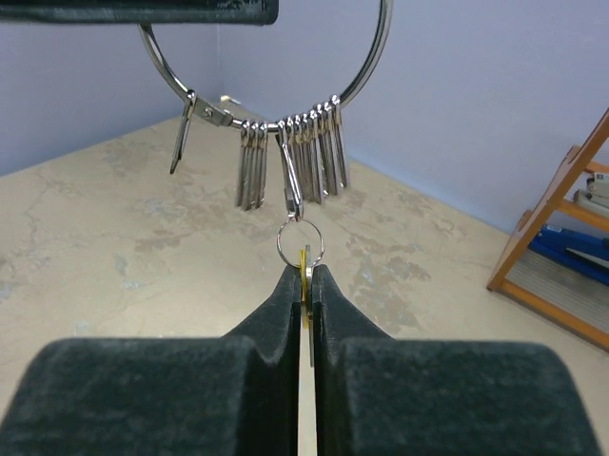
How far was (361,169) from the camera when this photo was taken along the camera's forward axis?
70.8 cm

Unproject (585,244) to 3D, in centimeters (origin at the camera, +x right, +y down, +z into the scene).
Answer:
(40.5, 1.7, 54.4)

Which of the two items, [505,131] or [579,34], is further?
[505,131]

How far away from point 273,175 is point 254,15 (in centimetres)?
53.8

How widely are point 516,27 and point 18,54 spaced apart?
717 millimetres

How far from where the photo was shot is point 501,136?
58.0cm

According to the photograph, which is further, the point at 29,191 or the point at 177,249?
the point at 29,191

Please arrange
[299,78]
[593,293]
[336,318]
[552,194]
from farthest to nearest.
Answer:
[299,78], [593,293], [552,194], [336,318]

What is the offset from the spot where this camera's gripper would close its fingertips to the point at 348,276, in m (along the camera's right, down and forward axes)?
(0.052, 0.043, 0.348)

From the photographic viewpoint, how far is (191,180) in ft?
2.04

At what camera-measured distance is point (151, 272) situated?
1.529ft

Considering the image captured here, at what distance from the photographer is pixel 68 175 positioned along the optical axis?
592mm

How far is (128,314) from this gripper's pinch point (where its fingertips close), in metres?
0.34

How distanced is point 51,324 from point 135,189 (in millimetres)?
250

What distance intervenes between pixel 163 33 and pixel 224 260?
511 mm

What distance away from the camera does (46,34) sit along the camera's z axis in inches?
22.28

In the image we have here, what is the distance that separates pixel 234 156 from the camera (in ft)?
2.27

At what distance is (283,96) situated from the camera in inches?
31.63

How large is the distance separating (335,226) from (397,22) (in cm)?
34.3

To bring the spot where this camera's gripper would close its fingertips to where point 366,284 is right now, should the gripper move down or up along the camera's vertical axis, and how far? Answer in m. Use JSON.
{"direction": "down", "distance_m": 0.052}

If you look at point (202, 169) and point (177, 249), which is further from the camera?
point (202, 169)

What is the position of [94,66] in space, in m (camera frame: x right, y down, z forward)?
(-0.377, -0.290, 0.644)

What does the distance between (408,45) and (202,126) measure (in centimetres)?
42.2

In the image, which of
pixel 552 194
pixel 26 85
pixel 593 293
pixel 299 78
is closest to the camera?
pixel 552 194

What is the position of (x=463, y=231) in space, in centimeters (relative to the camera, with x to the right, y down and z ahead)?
(24.7, -0.3, 60.1)

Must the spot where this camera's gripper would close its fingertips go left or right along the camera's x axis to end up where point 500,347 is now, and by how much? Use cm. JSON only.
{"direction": "right", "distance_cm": 1.9}

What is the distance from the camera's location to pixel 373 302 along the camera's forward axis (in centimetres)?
47.1
